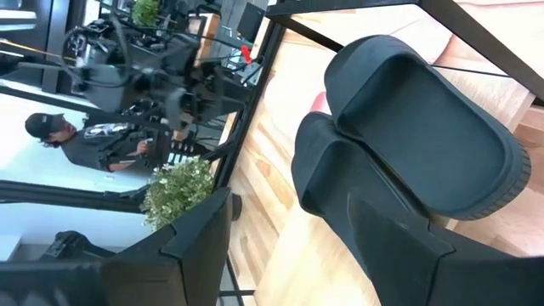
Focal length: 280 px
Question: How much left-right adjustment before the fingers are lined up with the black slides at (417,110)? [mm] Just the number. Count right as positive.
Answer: +112

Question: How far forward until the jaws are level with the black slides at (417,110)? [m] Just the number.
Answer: 0.131

